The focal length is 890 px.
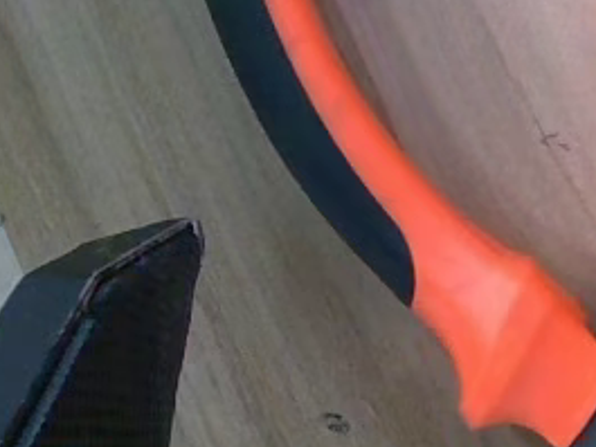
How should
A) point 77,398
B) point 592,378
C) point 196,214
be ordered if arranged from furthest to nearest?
1. point 196,214
2. point 592,378
3. point 77,398

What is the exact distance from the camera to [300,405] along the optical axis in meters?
0.12

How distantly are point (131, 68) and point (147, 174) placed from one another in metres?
0.02

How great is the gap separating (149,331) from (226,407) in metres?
0.04

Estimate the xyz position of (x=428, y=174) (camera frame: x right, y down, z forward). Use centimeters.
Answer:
(1.8, -0.7, 12.2)

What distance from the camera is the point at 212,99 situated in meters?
0.13

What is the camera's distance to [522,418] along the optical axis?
0.353ft

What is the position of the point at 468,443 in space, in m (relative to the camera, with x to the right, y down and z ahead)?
(0.023, 0.030, 0.120)

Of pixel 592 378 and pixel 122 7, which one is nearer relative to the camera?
pixel 592 378

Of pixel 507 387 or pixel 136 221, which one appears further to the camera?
pixel 136 221

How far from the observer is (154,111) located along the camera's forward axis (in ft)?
0.43

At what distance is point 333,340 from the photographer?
0.407ft

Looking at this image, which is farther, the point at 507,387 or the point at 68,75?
the point at 68,75

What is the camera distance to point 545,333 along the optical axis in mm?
106

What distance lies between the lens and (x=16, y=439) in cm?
6.6

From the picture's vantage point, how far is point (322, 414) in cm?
12.4

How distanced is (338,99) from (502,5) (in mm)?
28

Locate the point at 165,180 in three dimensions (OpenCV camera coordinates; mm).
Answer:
(-19, -6, 129)

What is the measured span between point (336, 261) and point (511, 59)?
38mm

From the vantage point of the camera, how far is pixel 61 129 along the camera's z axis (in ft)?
0.43

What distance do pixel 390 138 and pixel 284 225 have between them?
2.0 centimetres

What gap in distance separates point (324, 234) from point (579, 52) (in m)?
0.04

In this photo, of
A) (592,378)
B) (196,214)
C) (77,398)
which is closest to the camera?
(77,398)
